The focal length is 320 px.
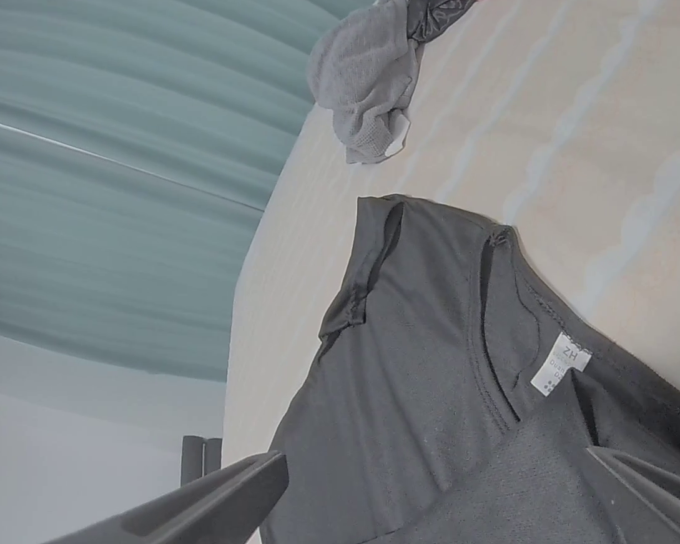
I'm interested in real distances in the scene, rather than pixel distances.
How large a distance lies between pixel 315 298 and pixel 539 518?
15.72 inches

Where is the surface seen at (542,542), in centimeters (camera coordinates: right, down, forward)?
(8.3, 12.2, 9.5)

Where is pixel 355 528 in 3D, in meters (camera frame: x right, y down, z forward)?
(0.002, 0.222, 0.235)

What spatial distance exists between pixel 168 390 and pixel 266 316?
218.0 centimetres

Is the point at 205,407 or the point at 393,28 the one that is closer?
the point at 393,28

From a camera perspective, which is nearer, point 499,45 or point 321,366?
point 499,45

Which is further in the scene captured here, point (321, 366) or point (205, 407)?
point (205, 407)

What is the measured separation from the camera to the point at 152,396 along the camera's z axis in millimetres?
2296

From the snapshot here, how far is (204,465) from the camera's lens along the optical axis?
2.07 m

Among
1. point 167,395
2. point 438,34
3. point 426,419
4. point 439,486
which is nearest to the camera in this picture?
point 439,486

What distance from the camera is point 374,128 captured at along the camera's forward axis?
0.35 metres

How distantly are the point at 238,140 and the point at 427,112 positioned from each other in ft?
4.61

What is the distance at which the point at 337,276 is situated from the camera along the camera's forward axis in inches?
16.42

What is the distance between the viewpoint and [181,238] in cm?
176.5

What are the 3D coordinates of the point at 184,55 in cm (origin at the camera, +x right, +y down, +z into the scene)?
(-72.1, -92.7, 125.7)

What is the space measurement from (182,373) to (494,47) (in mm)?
2811

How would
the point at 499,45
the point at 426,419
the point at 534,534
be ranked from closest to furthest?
the point at 534,534
the point at 426,419
the point at 499,45

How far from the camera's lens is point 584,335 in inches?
4.64

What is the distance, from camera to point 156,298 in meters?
1.98

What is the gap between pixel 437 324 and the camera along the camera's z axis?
213 mm

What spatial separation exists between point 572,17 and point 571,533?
0.33 m

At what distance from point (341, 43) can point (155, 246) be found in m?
1.71

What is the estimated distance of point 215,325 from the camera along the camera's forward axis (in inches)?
87.48
